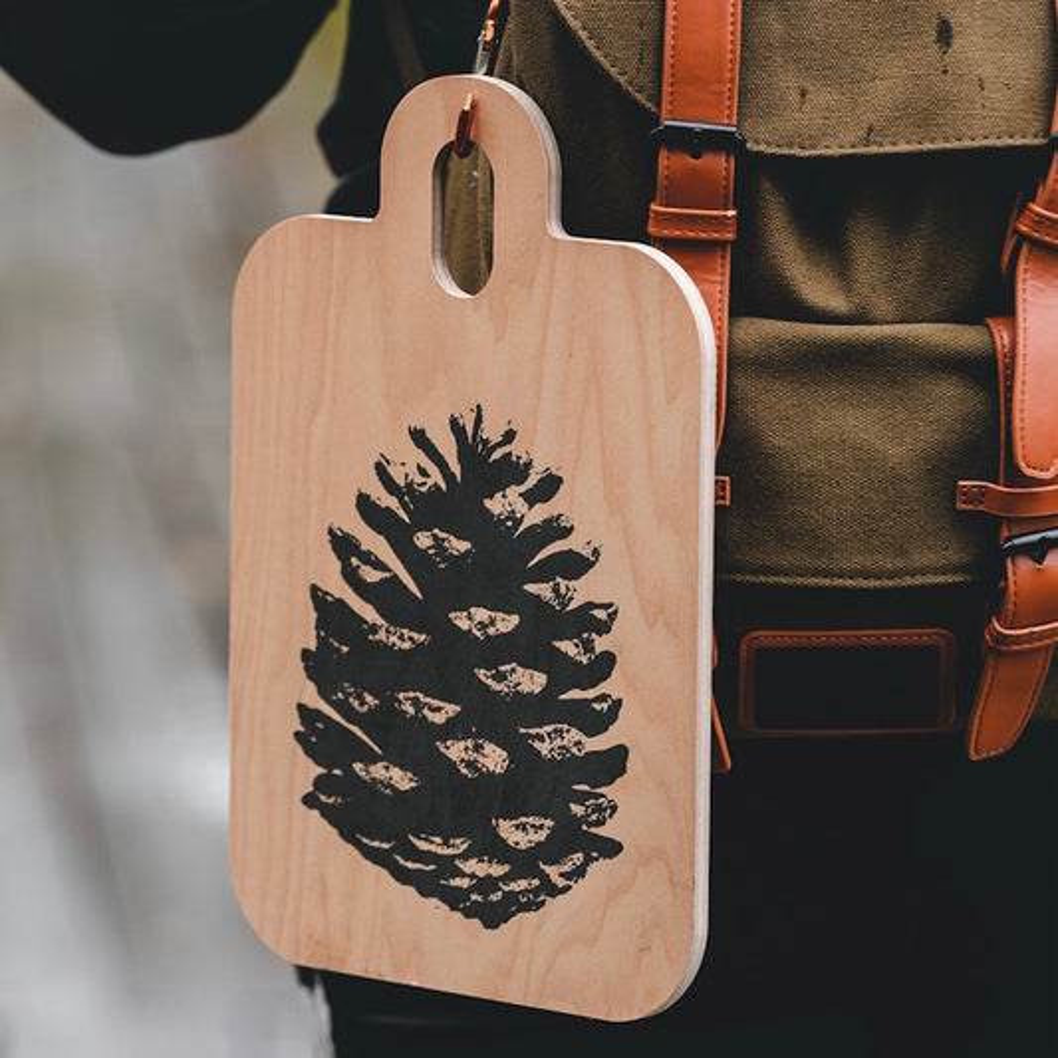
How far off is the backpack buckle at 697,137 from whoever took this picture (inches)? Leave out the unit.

38.0

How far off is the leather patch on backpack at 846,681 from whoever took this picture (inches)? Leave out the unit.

40.1

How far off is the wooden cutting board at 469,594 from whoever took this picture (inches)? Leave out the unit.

37.9

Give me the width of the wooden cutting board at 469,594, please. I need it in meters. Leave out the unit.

0.193

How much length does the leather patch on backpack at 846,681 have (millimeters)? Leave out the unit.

92

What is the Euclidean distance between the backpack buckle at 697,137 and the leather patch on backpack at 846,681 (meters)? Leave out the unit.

0.240

